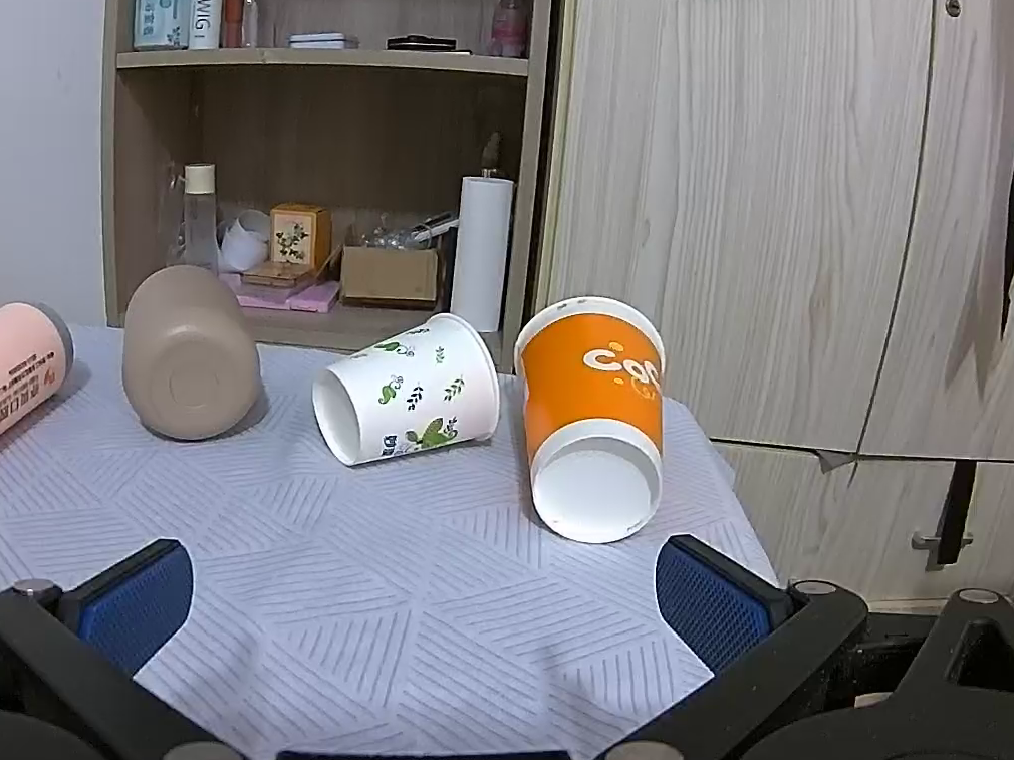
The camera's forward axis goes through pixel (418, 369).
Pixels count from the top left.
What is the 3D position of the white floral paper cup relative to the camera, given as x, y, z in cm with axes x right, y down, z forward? (0.1, 0.7, 38.3)
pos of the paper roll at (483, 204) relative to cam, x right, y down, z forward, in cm (7.3, -19.7, 83.8)
